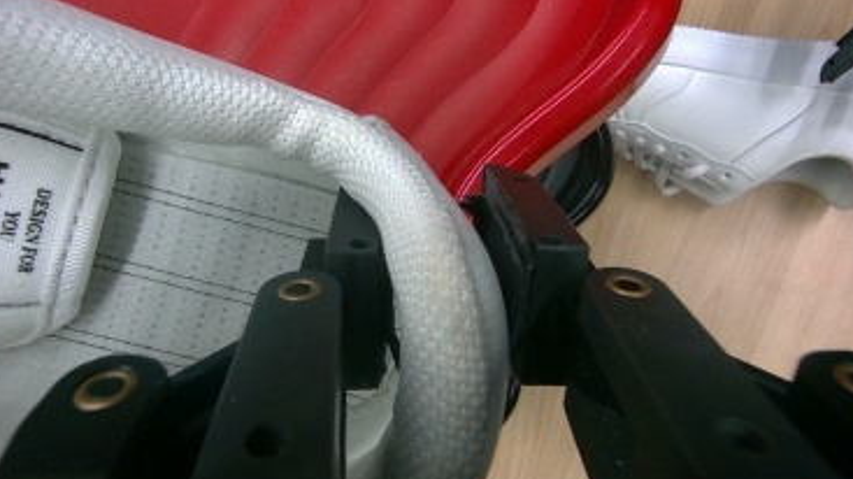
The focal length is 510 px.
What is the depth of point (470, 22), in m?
0.166
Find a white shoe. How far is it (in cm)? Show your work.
Position in the image: (733, 124)
Edges: (746, 190), (761, 37)
Size in pixels = sqrt((761 - 746)^2 + (190 - 37)^2) = 154 px
Actual size: about 10.6 cm
Distance from the camera = focal length * actual size / size in pixels = 510 * 10.6 / 154 = 35.1 cm
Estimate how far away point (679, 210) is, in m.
0.426
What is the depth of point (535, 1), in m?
0.165
